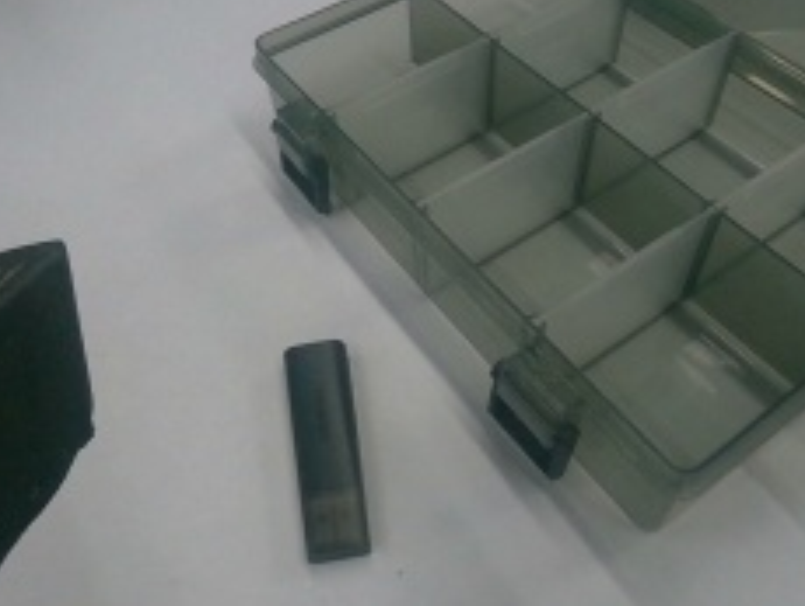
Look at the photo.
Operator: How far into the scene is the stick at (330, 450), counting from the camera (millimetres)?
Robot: Around 201 mm.
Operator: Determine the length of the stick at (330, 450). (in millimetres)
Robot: Best guess, 59 mm.
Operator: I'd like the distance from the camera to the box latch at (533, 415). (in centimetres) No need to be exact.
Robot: Around 19 cm.
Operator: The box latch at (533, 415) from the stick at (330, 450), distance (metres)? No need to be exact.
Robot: approx 0.05 m
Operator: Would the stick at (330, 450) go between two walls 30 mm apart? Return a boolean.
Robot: True
